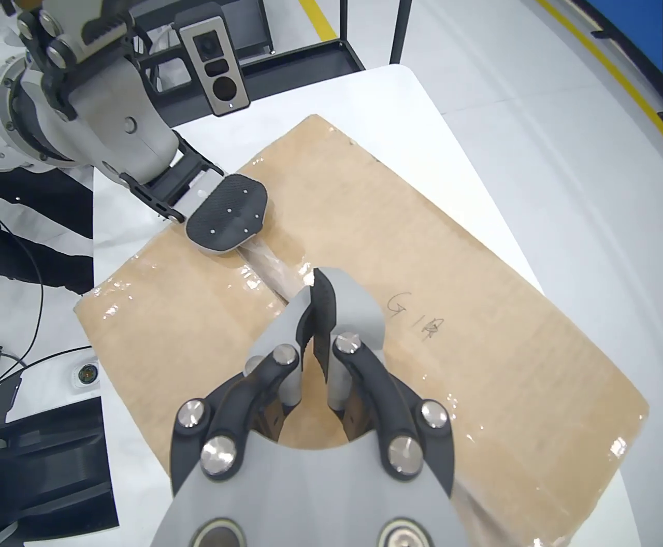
Weighing the surface at (429,364) against the surface at (129,196) for camera distance, the nearer is the surface at (429,364).
The depth of the surface at (408,314) is 6 inches.
The surface at (238,11) appears at a camera distance of 53 inches.
The depth of the surface at (413,269) is 6 inches.
The straight-line distance between the surface at (408,314) and the surface at (238,11) is 82 inches.
The range from the camera to the surface at (455,195) is 14 inches.
